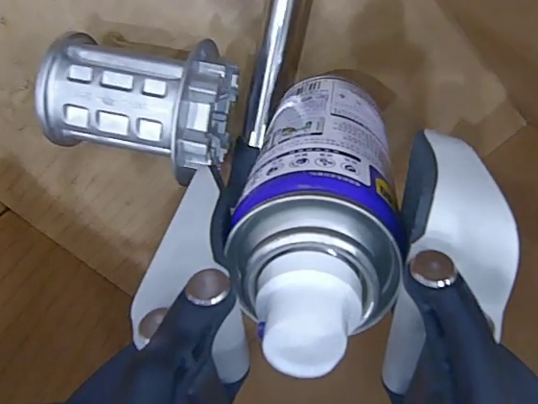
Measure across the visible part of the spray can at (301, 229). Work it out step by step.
Physical span ≈ 3.8 cm
Edge pixels: (226, 244), (397, 211)
Span in pixels = √((397 - 226)² + (244 - 211)²) = 174 px
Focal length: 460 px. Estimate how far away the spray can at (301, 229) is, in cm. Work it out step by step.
Depth = focal length × physical span / span in pixels = 460 × 3.8 / 174 = 10.0 cm
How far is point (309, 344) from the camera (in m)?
0.088
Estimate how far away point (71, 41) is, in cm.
17.6
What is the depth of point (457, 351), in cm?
7.4
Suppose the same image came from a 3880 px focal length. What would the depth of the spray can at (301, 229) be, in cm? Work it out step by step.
Depth = focal length × physical span / span in pixels = 3880 × 3.8 / 174 = 84.7 cm
